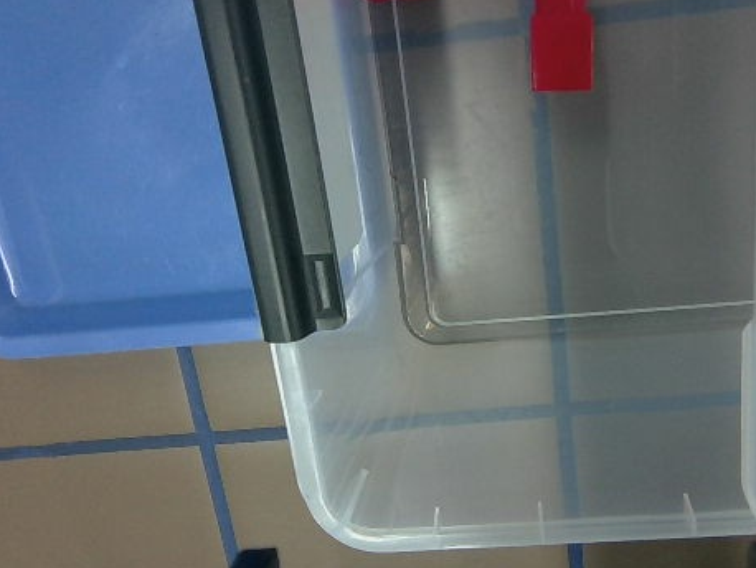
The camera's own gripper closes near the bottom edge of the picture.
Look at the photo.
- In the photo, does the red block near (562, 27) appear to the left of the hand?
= no
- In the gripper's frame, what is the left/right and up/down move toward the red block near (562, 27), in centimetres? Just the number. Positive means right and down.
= [4.1, -16.0]
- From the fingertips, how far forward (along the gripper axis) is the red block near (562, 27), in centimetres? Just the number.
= 23.7
